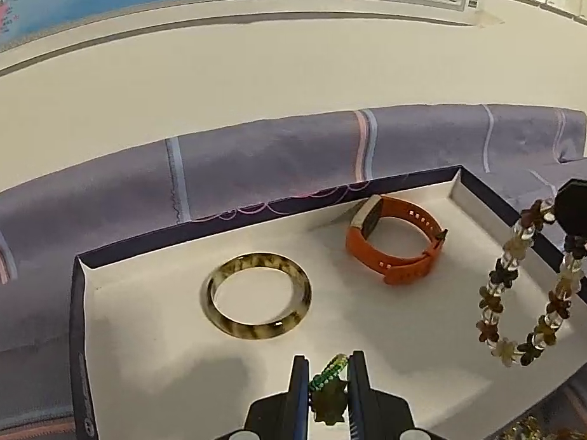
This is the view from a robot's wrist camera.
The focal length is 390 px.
Please work out how wide the orange watch at (399, 271) is. Tell me briefly.
Just about 0.063 m.
Please tell me the depth of the orange watch at (399, 271) as seen from the camera. Tell me briefly.
Estimated at 0.237 m.
